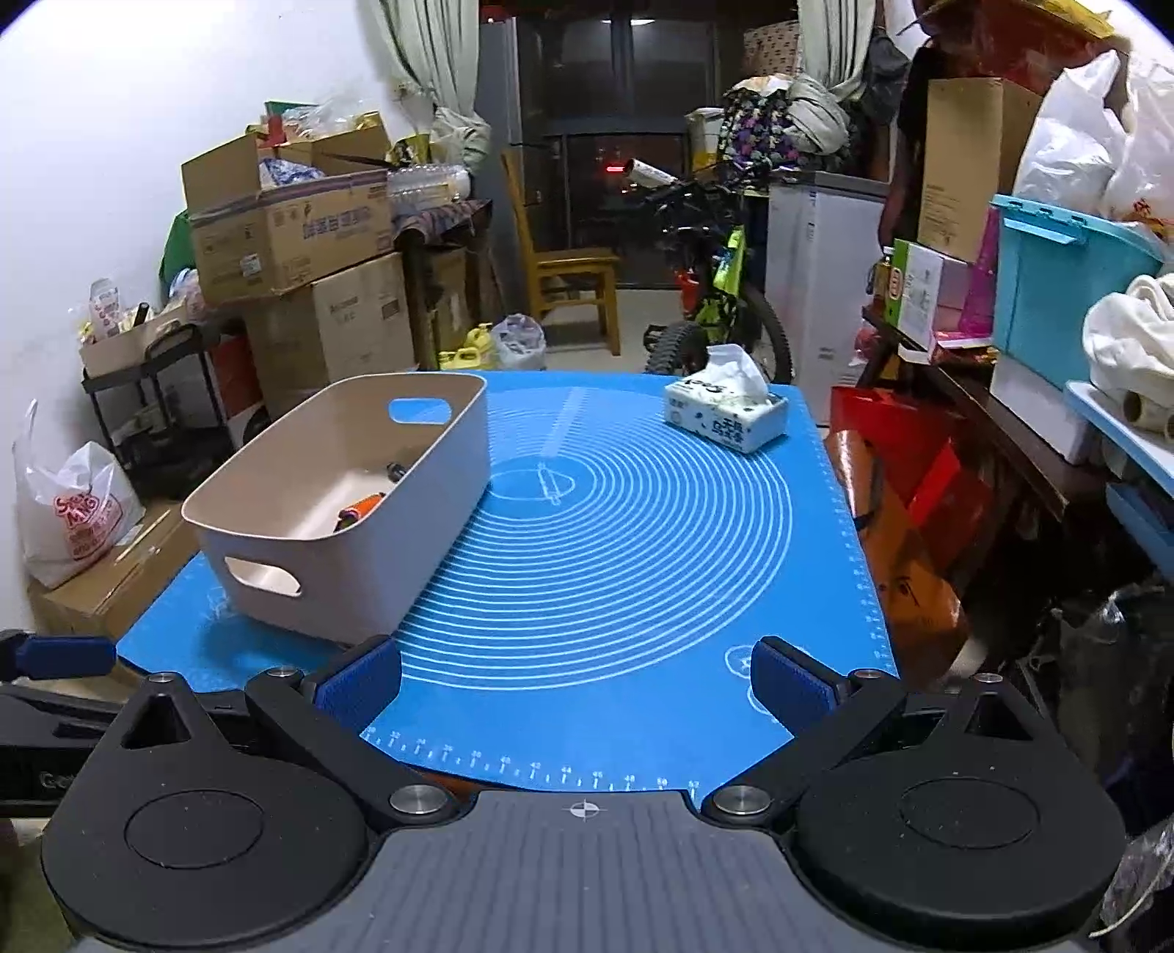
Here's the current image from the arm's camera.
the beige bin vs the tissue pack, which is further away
The tissue pack is the more distant one.

